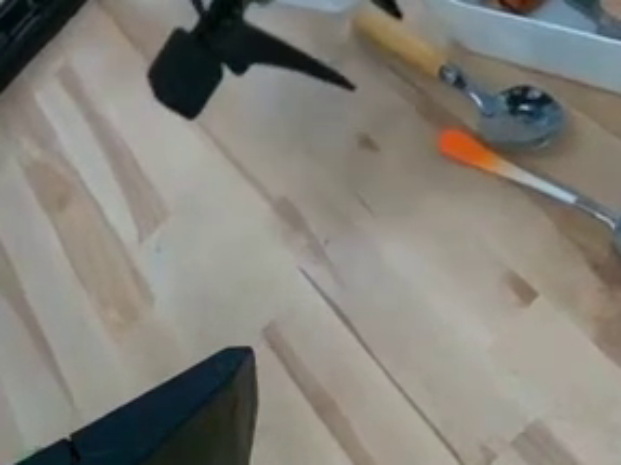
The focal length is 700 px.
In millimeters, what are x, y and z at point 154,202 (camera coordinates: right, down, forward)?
(-109, -21, 529)

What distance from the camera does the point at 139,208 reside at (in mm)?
535

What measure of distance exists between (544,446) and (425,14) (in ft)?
0.944

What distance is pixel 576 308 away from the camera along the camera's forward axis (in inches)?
13.07

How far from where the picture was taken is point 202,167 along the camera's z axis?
0.516 meters

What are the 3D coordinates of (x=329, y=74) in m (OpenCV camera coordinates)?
(0.013, -0.093, 0.424)

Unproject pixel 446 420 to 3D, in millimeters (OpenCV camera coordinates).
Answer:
(69, 95, 345)

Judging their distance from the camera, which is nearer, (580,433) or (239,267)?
(580,433)

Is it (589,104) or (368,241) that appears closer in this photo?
(589,104)

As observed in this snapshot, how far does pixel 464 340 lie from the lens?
0.358 m

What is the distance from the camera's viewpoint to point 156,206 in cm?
52.6

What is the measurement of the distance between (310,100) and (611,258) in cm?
23.7

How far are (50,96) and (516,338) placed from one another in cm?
48.5

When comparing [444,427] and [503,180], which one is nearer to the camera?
[444,427]

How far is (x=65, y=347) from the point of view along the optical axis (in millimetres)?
515

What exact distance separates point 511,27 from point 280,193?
18.2cm

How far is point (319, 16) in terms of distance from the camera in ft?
1.699

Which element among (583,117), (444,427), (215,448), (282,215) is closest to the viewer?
(215,448)

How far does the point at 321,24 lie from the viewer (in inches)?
20.17

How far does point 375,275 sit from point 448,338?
61 millimetres

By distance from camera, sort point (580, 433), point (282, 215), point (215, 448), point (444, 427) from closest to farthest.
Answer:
point (215, 448), point (580, 433), point (444, 427), point (282, 215)

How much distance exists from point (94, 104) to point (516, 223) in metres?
0.392

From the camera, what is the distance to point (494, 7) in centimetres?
39.4
